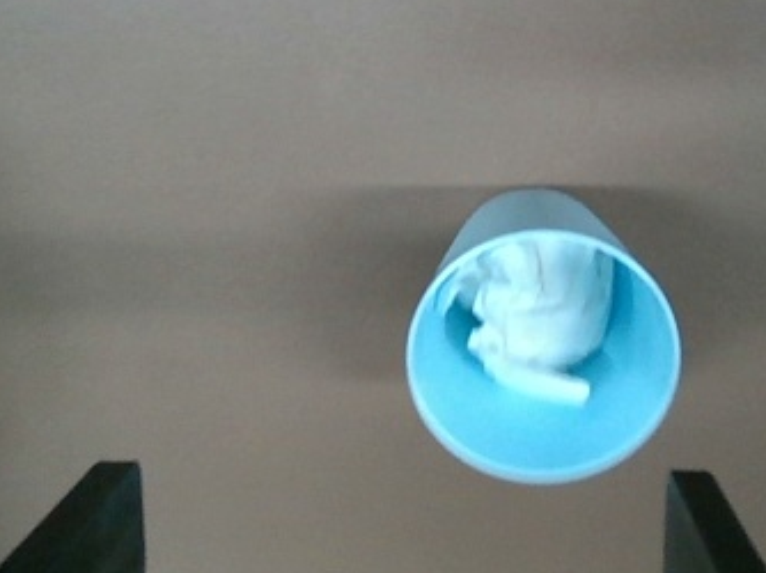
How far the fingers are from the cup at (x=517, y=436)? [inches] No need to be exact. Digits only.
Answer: 5
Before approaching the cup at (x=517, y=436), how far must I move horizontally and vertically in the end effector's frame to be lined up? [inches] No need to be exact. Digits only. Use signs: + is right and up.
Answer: (1, -1)
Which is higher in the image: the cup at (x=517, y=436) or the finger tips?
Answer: the cup at (x=517, y=436)
